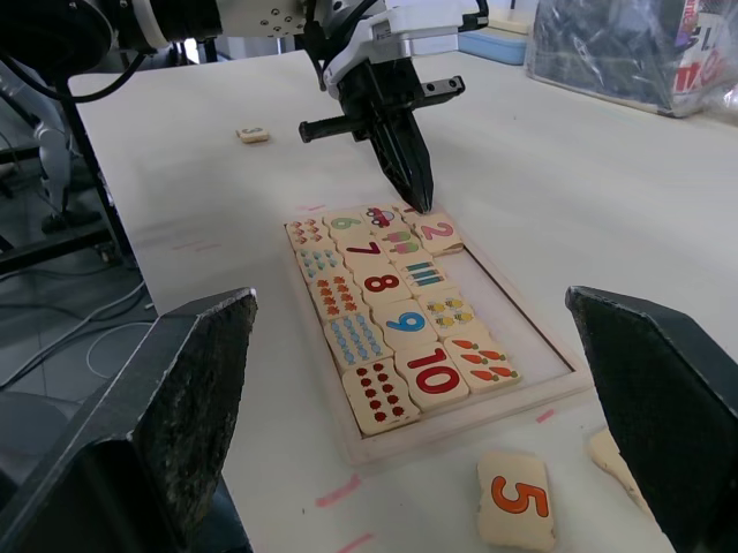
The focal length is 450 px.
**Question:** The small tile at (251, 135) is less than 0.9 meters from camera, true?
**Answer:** Yes.

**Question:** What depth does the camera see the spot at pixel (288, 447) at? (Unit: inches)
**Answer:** It's roughly 7.7 inches from the lens.

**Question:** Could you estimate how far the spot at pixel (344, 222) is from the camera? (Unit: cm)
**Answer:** Roughly 32.8 centimeters from the viewpoint.

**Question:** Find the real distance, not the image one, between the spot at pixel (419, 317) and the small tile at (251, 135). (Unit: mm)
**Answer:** It comes to 304 millimeters.

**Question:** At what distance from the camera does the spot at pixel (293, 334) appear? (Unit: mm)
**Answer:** Depth: 249 millimeters.

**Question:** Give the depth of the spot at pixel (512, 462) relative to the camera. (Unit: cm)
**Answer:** The camera is 18.5 centimeters from the spot at pixel (512, 462).

